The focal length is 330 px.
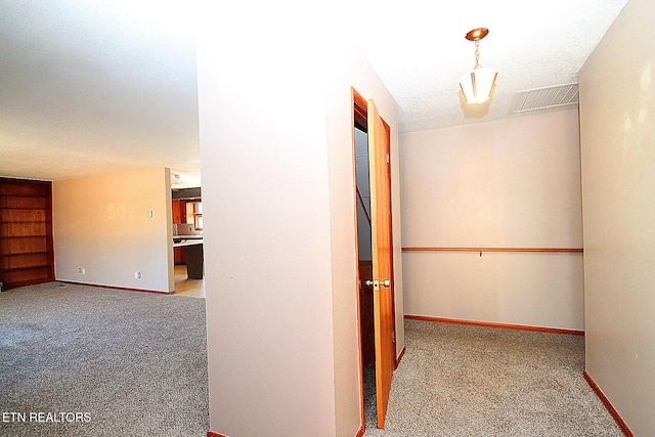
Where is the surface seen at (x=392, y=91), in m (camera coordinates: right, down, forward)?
(0.56, -1.10, 2.82)

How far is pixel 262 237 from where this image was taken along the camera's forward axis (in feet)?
5.68

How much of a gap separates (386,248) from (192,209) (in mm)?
10322

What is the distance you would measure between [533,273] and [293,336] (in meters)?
3.06

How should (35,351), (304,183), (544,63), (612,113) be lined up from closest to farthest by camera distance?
(304,183)
(612,113)
(544,63)
(35,351)

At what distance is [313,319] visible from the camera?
1.62 m

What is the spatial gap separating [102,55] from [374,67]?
5.87ft

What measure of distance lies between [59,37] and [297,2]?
1.39 m

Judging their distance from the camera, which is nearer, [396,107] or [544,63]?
[544,63]

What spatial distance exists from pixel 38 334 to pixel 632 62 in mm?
5953

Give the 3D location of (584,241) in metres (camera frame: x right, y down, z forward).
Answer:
(1.92, 0.17, 2.43)

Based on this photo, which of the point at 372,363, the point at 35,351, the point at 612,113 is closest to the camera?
the point at 612,113

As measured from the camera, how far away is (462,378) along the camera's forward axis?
2553mm

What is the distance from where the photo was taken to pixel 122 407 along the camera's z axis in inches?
90.0

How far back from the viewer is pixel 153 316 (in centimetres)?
455

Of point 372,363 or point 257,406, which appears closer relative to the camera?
point 257,406

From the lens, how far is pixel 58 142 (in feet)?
13.5

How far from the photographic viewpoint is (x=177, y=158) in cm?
530

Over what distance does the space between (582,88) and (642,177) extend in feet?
3.70

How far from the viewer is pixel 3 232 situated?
6664 mm

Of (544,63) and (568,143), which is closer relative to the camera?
(544,63)

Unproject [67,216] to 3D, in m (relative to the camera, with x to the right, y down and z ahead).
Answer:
(-5.78, -0.05, 7.25)

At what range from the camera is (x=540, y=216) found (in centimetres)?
352
